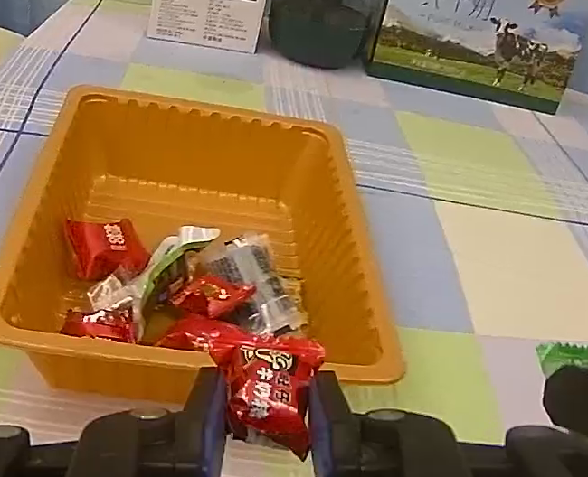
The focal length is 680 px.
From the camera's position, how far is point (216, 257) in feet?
1.46

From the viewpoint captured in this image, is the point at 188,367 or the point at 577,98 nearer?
the point at 188,367

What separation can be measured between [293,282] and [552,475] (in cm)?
37.3

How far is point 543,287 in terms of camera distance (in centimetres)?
53.6

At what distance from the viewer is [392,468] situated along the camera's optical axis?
94mm

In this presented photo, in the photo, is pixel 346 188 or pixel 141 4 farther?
pixel 141 4

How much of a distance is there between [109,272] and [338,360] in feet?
0.49

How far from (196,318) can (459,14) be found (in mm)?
571

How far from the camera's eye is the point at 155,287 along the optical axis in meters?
0.39

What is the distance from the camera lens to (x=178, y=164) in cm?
52.5

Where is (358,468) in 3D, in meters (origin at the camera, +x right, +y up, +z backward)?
(0.010, -0.034, -0.095)

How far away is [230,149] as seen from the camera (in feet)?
1.73

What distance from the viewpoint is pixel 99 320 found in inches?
14.45

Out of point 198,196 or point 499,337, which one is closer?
point 499,337

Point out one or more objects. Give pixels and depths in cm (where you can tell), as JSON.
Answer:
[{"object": "orange tray", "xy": [190, 368]}, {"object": "table", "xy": [552, 237], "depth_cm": 60.4}, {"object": "red candy", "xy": [269, 383]}]

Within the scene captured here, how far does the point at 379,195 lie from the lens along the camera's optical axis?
0.59 m

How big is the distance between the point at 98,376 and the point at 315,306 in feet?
0.52

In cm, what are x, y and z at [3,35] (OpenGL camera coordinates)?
(-53.1, 37.1, -111.6)
